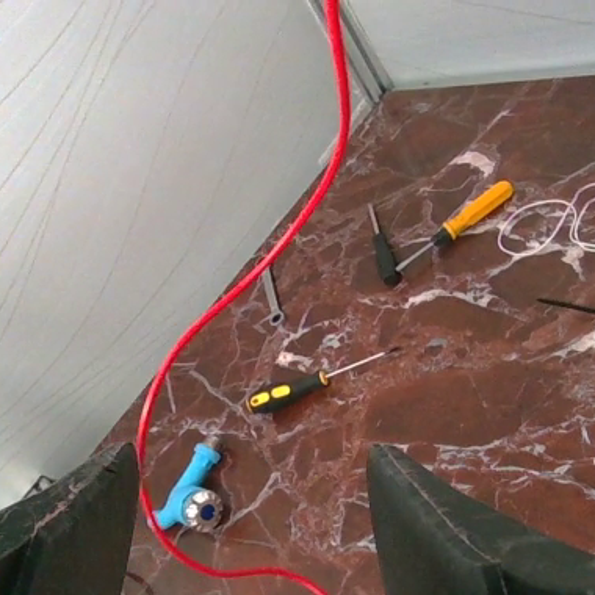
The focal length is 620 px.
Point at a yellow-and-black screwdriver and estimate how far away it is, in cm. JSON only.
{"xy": [500, 191], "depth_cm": 58.5}
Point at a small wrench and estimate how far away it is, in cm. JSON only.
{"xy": [277, 313], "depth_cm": 70.2}
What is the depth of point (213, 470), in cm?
62.3
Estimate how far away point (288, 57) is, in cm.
82.0
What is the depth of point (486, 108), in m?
0.690
